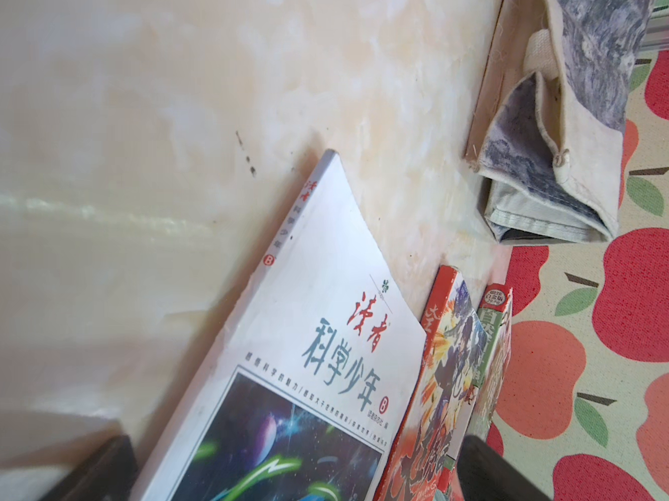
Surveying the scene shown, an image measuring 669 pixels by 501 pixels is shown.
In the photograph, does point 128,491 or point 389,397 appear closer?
point 128,491

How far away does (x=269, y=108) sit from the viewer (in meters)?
0.115

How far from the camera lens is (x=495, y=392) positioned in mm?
510

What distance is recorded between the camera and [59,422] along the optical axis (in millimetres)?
74

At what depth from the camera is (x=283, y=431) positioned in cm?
13.3

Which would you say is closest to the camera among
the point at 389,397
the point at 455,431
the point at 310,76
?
the point at 310,76

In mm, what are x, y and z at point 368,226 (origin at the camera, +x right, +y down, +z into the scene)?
(17, -12, 185)

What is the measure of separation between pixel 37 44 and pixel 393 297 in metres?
0.184

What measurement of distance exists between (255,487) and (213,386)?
0.159 ft

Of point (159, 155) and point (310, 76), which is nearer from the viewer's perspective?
point (159, 155)

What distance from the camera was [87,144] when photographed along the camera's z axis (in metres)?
0.071

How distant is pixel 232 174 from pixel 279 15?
0.053 meters

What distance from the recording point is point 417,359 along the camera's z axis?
0.254 metres

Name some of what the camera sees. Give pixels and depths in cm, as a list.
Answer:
- red comic [435,407]: 30.3 cm

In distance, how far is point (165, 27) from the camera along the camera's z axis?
3.22 inches

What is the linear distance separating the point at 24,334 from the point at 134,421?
0.039 m

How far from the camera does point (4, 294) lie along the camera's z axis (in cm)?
6.2

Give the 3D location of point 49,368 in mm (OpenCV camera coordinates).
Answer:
(-67, 26, 71)
